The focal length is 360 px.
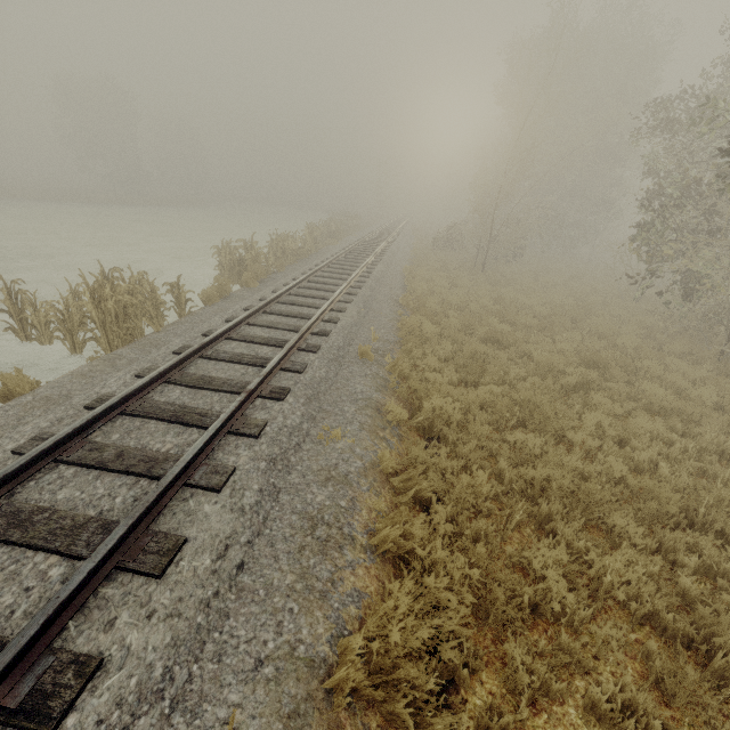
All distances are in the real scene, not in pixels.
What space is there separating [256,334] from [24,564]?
5.46m

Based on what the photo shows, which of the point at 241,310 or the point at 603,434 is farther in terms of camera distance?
the point at 241,310

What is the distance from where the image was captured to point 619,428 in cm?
675

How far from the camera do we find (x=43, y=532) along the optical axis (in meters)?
3.29

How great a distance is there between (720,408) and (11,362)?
1583 centimetres

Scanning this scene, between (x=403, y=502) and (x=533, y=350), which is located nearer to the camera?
(x=403, y=502)

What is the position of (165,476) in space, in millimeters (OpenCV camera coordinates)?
(-2069, 1156, 3795)

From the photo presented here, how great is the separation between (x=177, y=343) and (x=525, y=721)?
294 inches

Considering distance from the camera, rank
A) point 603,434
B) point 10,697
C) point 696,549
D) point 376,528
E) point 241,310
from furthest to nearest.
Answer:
point 241,310 → point 603,434 → point 696,549 → point 376,528 → point 10,697

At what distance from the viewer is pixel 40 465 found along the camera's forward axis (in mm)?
3957

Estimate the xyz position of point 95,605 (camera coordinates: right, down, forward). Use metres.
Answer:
(-2.09, 1.86, 2.83)

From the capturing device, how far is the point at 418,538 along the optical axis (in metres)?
4.05

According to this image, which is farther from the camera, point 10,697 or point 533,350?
point 533,350

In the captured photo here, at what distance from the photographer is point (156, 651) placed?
263 centimetres

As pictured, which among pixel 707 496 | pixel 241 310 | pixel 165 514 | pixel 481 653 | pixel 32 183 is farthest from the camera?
pixel 32 183

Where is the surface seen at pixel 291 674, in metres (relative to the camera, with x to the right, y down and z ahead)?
(-0.54, 2.29, 2.70)

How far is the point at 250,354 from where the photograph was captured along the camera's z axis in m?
7.07

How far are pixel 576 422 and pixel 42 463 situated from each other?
25.3ft

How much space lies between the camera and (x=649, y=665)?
344cm

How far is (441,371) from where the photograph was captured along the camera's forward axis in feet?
27.0

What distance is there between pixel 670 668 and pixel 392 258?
19.5m

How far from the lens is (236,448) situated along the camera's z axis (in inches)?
183

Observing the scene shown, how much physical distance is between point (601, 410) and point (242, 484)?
6.35 metres
